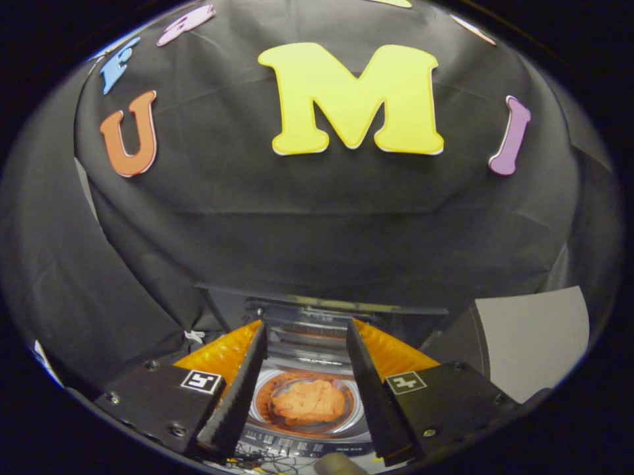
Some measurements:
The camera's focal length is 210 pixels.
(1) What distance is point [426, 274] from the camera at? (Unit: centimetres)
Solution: 65.0
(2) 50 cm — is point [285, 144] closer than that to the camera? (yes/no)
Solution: Yes
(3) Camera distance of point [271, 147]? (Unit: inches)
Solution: 16.3
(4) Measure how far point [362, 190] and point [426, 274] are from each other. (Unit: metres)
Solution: 0.420
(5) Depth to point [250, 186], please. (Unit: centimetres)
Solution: 48.1
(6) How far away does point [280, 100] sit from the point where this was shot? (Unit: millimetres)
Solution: 340
